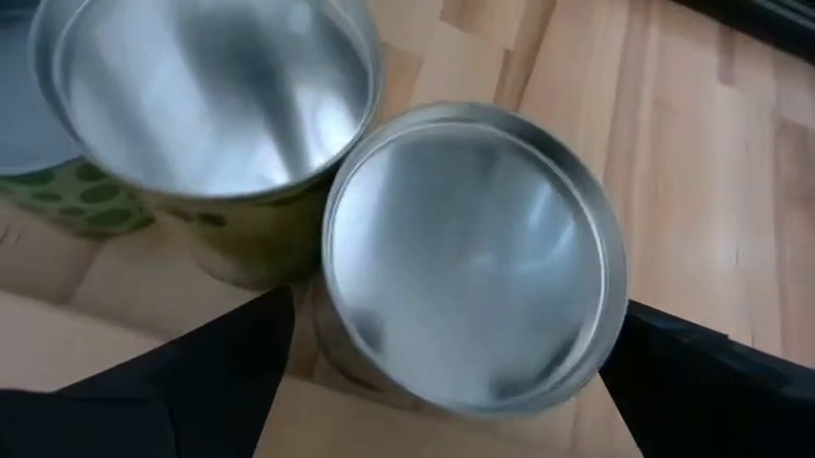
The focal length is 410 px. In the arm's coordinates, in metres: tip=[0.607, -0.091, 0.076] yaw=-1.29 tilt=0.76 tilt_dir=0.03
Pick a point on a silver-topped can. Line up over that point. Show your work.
Silver-topped can: pixel (471, 255)
Going straight down, the gripper lands at: (443, 300)
Offset right in the picture ≈ -0.001 m
Offset up in the picture ≈ 0.006 m
Picture right, in the arm's axes = (cos(yaw), sin(yaw)) = (cos(-1.29), sin(-1.29)) = (0.277, -0.961)
Picture up, in the arm's axes = (-sin(yaw), cos(yaw)) = (0.961, 0.277)
Move = offset right × picture right + offset up × picture up = -0.001 × (0.277, -0.961) + 0.006 × (0.961, 0.277) = (0.005, 0.003) m
Goal = tip + move = (0.607, -0.091) + (0.005, 0.003) = (0.612, -0.088) m
Length of the move = √(0.005² + 0.003²) = 0.006 m
Already lined up (within 0.02 m)? 0.006 < 0.02, so yes
